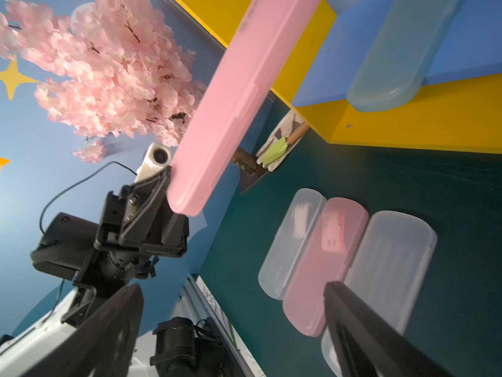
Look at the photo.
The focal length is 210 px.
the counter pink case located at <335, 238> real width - 3.0 in.
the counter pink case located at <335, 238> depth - 14.1 in.
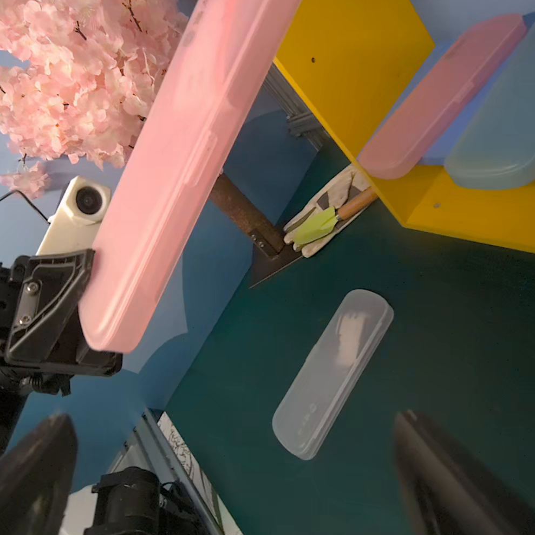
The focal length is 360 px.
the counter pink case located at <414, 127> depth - 16.0 in.
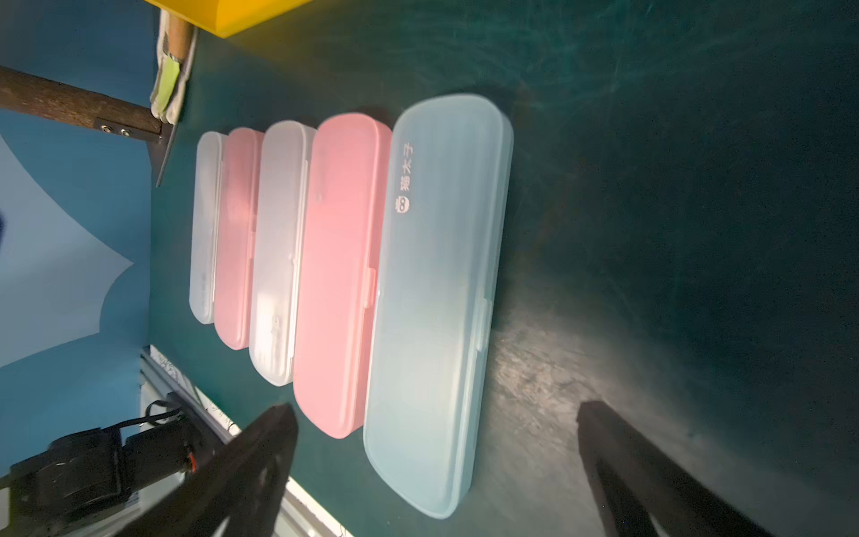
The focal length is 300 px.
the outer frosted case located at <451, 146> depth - 6.3 in.
